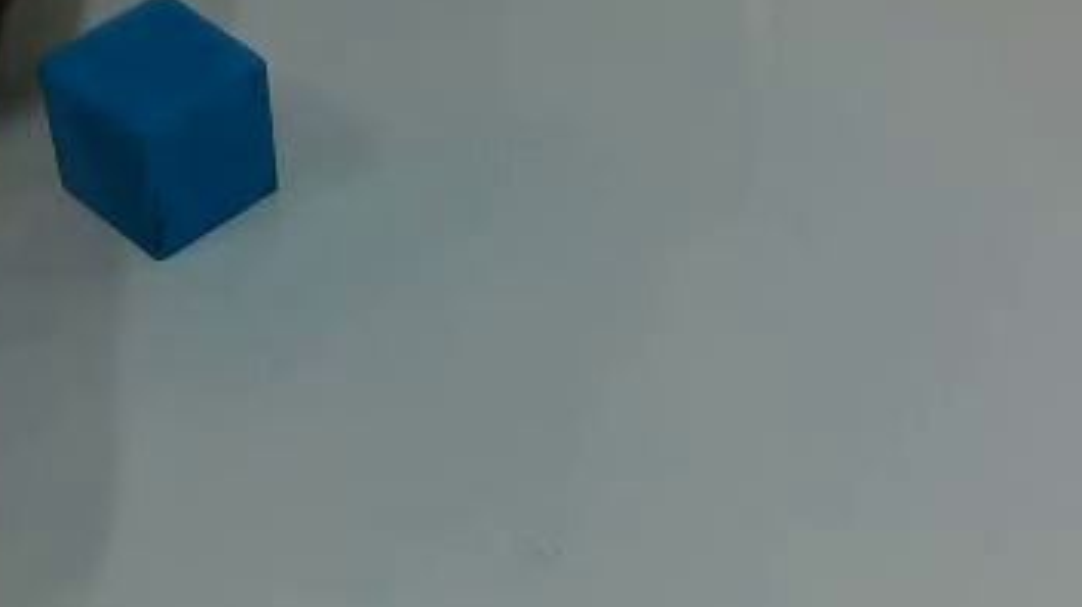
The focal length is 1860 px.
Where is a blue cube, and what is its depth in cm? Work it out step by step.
Position in the image: (163, 121)
Opposite edges: (105, 19), (220, 222)
Size in the image = sqrt((220 - 105)^2 + (222 - 19)^2) = 233 px
True size: about 6.8 cm
Distance from the camera = focal length * true size / size in the image = 1860 * 6.8 / 233 = 54.3 cm
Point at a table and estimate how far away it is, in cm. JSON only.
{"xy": [844, 516], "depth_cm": 50.2}
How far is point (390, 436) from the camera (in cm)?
52.3
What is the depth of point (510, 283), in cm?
56.2
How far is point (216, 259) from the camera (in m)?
0.570
